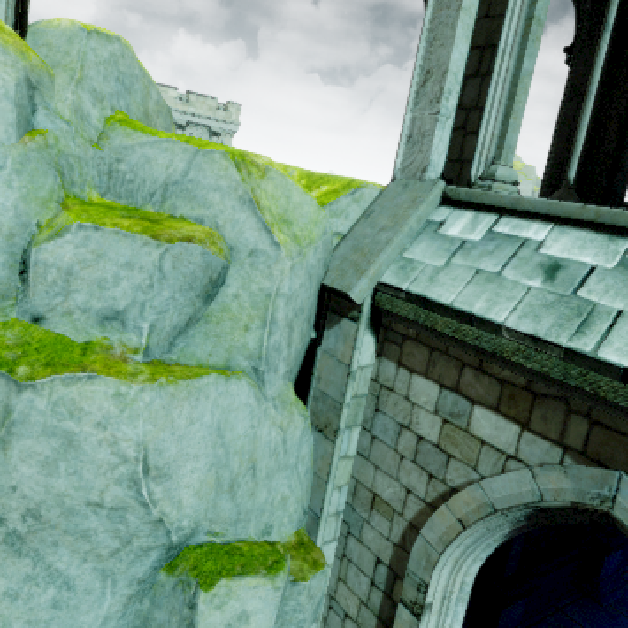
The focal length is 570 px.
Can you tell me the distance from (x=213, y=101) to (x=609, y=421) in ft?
146

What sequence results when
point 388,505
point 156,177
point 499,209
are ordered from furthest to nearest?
point 388,505 > point 499,209 > point 156,177

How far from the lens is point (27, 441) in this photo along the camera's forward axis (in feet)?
14.8

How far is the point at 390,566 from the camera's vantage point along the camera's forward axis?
684 cm

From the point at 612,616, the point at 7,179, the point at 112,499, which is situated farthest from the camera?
the point at 612,616

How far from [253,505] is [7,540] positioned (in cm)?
226

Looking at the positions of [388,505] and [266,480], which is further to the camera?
[388,505]

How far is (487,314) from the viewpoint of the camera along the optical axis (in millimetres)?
5493

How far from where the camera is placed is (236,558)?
511 cm

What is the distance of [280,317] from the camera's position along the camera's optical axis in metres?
5.88

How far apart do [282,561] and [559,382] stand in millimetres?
2932

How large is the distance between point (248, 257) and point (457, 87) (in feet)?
11.1

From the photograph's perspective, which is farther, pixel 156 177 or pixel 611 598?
pixel 611 598

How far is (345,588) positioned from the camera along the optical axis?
7461 mm

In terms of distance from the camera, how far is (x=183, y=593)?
4.96m

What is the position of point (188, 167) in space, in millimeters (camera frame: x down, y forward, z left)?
(-1541, 5730, 1313)

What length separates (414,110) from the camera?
7019 millimetres

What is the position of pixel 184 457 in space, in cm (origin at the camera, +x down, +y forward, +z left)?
(123, 497, 113)

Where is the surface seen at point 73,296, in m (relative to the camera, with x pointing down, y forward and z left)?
(-0.17, 5.03, 2.19)

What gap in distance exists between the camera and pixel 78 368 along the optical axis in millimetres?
4563

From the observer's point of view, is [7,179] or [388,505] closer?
[7,179]

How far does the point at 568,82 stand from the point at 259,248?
6.08 m

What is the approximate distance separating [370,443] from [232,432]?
7.19 feet
